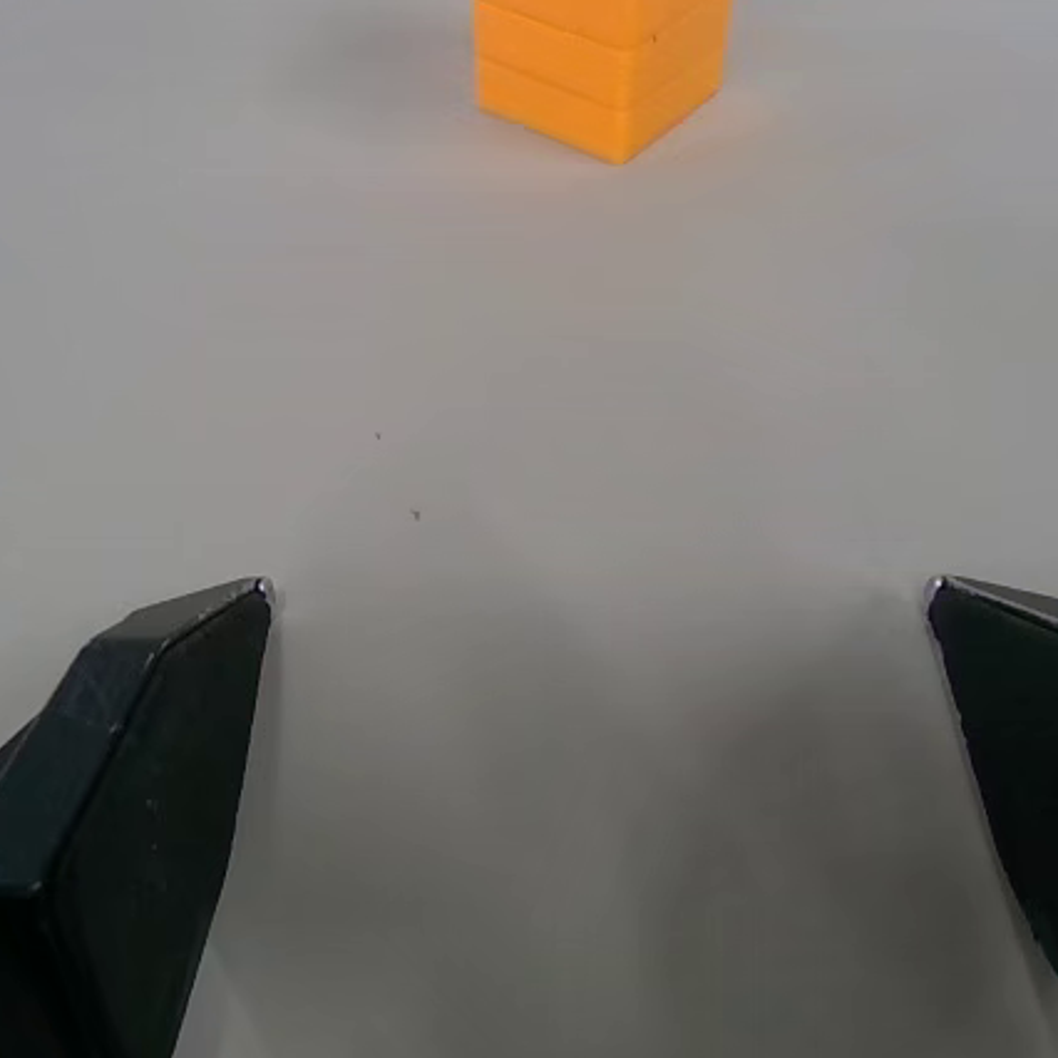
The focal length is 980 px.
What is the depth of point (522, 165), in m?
0.162
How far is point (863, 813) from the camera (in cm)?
9.2
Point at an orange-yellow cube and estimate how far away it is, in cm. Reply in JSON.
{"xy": [607, 55], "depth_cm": 15.1}
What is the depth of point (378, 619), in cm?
10.6
